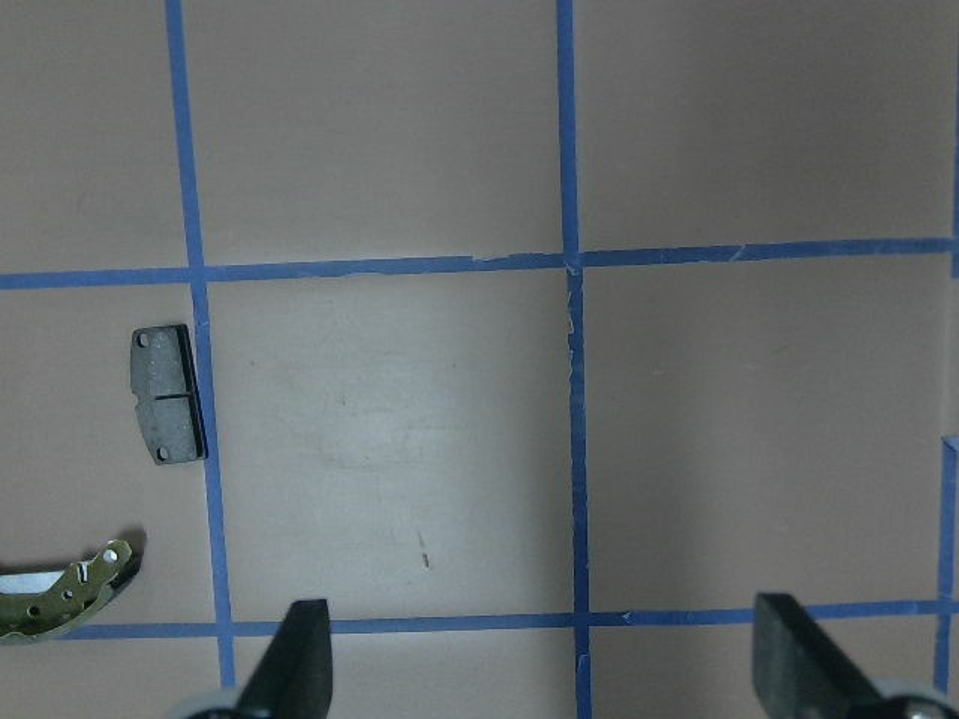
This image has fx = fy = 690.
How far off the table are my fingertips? The tips are 0.294 m up.
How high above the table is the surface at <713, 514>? It's 0.000 m up.
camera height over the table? The camera is at 0.447 m.
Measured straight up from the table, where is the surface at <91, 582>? Its height is 0.021 m.
